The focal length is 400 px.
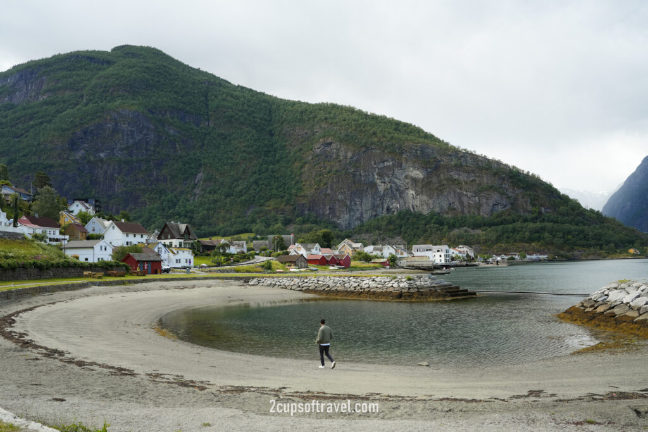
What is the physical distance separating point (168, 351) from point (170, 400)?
836 centimetres

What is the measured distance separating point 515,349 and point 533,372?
5187 mm

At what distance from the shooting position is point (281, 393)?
1319 cm

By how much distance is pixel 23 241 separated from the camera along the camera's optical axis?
55156 mm

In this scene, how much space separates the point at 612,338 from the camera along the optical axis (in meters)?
23.4

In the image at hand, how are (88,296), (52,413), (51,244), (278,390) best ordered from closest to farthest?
(52,413) → (278,390) → (88,296) → (51,244)

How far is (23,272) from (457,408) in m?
46.0

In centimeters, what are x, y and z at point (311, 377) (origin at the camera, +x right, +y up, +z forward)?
(-49, -639, 1573)

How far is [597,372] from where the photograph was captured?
16281 millimetres

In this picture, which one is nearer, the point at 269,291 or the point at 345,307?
the point at 345,307

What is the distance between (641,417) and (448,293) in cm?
4020

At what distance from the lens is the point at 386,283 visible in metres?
53.4

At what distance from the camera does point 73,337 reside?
2055 cm

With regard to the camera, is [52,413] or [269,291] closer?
[52,413]

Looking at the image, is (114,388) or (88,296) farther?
(88,296)

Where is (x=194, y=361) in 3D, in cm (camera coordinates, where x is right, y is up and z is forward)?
(-571, -643, 1759)

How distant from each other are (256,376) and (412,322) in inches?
738

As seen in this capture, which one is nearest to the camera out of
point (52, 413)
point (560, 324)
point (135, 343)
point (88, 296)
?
point (52, 413)

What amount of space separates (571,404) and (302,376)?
9261mm

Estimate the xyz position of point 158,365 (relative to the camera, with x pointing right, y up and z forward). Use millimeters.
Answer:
(-6748, -6116, 16250)

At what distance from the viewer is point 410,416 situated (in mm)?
10914

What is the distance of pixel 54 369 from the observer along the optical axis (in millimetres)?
14156

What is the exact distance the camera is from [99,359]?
1636cm
